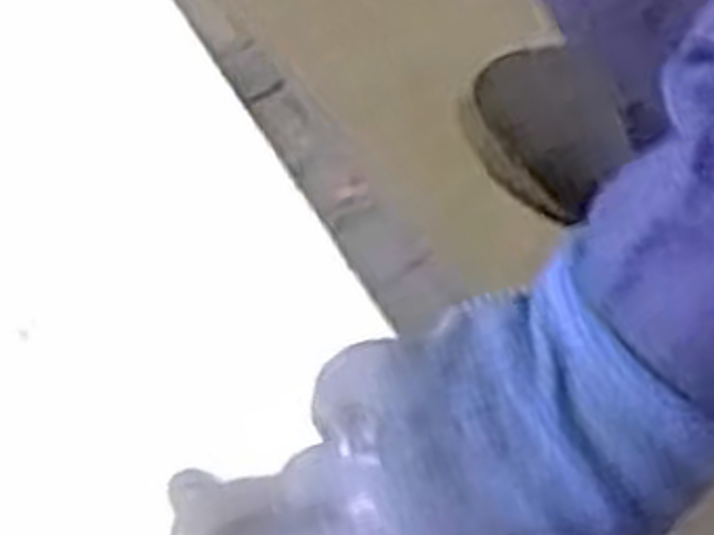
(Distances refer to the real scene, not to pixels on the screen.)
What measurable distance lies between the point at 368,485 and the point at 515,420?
0.05 meters

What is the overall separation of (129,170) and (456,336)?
26.5 cm

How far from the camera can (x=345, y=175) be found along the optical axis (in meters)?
0.58

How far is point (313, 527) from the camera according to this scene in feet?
1.38

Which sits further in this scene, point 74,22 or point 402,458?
point 74,22

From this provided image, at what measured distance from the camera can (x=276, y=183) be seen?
1.915 feet

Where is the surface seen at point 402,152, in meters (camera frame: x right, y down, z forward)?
(0.023, -0.058, 0.744)

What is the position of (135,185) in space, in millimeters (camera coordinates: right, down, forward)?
(-97, -36, 640)

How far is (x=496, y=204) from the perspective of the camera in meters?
0.72

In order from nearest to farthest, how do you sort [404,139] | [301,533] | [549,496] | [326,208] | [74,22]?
[549,496] < [301,533] < [326,208] < [74,22] < [404,139]

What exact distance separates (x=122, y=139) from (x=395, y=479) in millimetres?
289

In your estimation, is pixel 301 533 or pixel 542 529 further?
pixel 301 533

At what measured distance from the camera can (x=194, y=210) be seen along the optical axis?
24.37 inches

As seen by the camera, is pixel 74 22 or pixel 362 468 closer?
pixel 362 468

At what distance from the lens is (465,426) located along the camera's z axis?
394mm

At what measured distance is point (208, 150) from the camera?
60.5 cm

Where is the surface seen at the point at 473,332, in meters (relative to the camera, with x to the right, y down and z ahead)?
(0.032, 0.018, 0.416)

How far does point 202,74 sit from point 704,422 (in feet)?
0.98

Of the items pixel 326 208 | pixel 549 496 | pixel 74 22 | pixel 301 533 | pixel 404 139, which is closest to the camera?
pixel 549 496

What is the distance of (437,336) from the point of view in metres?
0.42

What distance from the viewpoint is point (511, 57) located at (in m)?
0.76

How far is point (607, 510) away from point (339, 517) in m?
0.08

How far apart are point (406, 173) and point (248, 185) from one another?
15.1cm
